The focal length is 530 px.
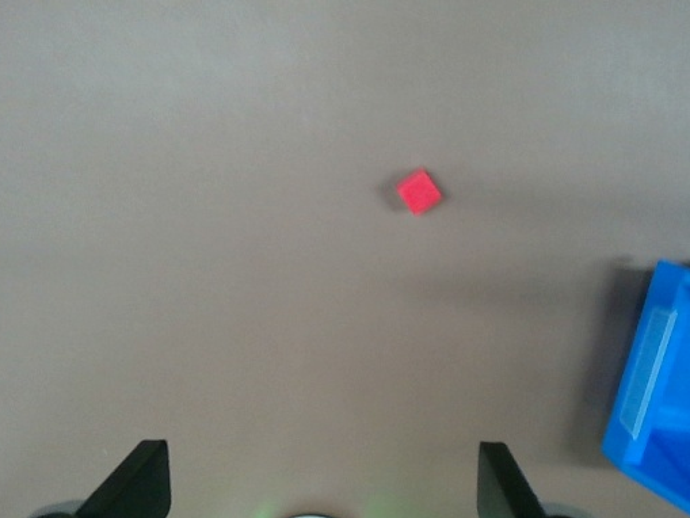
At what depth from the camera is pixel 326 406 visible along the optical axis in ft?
2.102

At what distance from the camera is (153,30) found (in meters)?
0.538

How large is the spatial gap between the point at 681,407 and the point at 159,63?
71.1 cm

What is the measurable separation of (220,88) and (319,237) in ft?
0.608

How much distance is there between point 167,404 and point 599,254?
543mm

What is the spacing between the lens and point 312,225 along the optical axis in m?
0.582

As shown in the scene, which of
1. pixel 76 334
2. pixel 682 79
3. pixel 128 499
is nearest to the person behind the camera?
pixel 128 499

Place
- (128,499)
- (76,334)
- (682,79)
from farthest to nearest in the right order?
(76,334)
(682,79)
(128,499)

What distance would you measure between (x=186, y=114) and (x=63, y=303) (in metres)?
0.272

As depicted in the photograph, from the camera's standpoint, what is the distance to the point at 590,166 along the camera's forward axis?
1.792 ft

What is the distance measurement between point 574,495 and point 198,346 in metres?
0.509

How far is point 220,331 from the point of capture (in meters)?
0.623

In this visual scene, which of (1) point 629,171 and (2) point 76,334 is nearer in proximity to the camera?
(1) point 629,171

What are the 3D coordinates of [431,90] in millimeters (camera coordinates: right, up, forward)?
(88, 171, 537)

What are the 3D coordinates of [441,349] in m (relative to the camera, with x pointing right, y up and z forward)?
(0.113, -0.106, 0.611)

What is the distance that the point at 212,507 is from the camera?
69.3 cm

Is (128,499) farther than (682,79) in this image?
No

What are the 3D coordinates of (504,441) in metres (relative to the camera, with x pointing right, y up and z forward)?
(0.198, -0.226, 0.637)

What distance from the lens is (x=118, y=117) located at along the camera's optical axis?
563 mm

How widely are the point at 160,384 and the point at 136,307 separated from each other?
0.103m

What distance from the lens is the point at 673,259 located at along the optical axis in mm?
566

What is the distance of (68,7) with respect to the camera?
538mm
